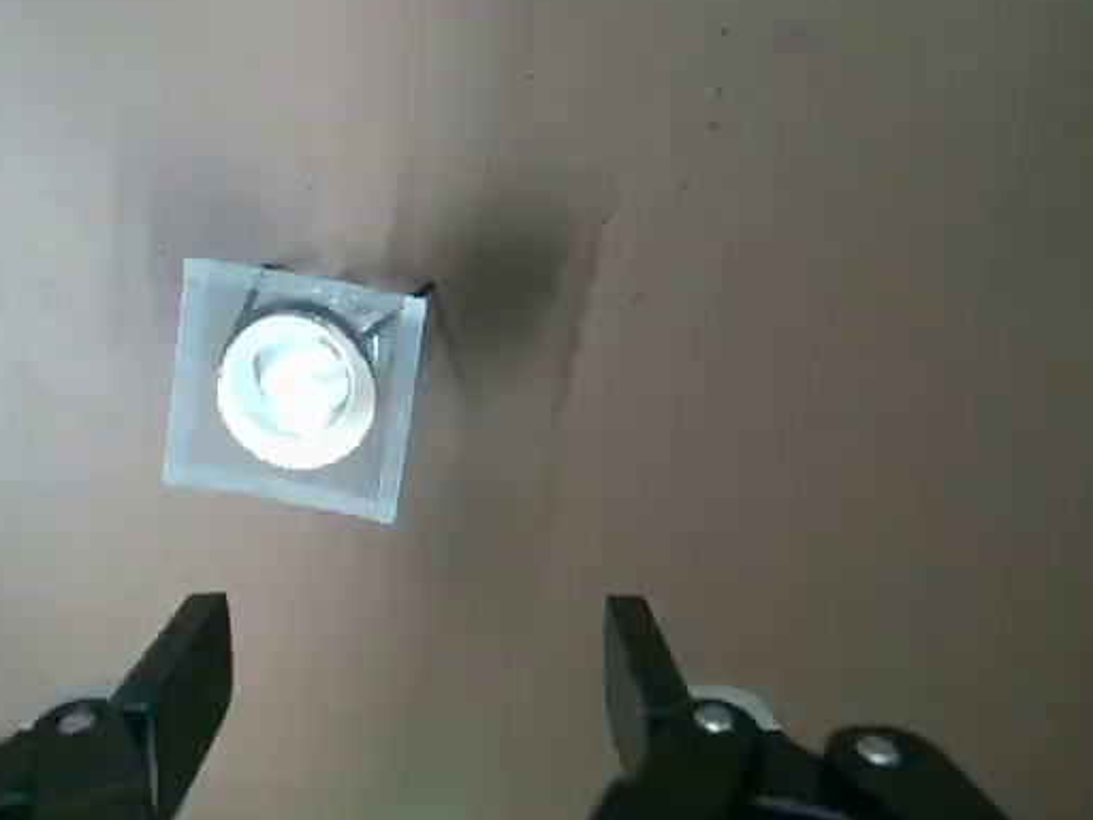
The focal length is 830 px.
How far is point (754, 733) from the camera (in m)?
0.098
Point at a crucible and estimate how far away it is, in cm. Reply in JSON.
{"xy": [293, 387], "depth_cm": 42.7}
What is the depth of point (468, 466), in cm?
57.9
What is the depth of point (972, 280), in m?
0.534
